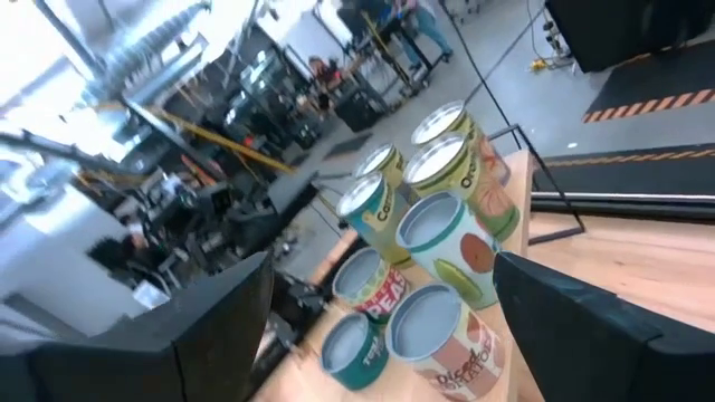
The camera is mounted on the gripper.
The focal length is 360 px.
The forward distance from the fingertips along the approach axis to the grey round lid at pixel 440,118 is 31.1 centimetres.
To line the gripper up with the teal can at pixel 353,352, it needs to move 1.2 centimetres left.
Measured sideways from the fingers, the position of the grey round lid at pixel 440,118 is 8.4 centimetres right.
